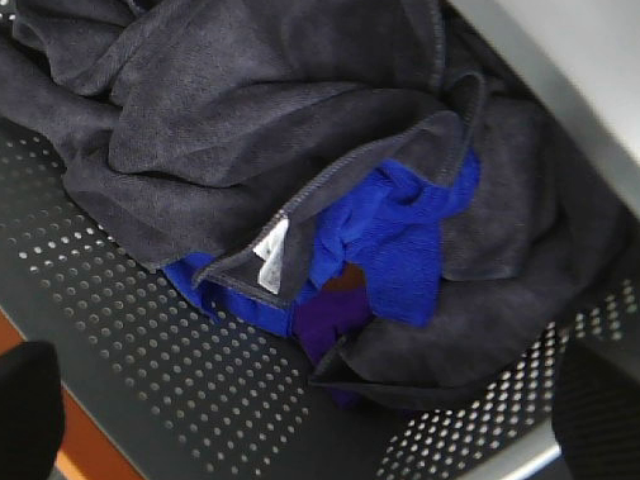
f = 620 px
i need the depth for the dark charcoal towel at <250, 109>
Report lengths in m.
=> 0.315 meters
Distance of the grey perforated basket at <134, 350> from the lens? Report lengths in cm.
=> 35.7 centimeters
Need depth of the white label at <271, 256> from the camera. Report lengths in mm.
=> 308 millimeters
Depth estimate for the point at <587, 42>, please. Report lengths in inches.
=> 13.3 inches
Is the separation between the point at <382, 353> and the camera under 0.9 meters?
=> yes
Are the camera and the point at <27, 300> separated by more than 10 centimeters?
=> yes
